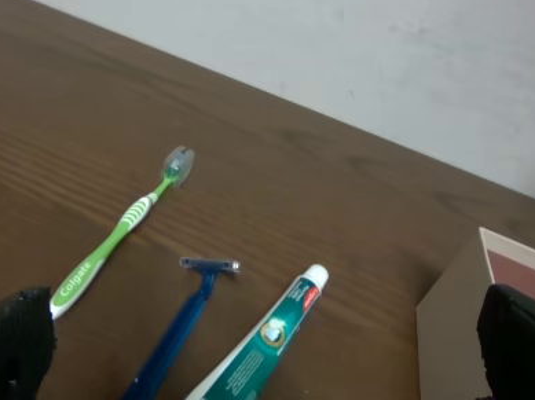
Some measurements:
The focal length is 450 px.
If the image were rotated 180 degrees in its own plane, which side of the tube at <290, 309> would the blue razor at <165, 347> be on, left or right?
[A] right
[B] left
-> [A] right
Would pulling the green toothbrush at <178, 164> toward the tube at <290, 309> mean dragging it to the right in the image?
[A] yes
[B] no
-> [A] yes
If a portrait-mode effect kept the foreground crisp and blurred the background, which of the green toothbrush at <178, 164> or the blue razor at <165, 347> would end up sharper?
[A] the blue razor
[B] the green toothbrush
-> [A] the blue razor
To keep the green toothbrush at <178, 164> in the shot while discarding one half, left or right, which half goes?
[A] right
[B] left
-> [A] right
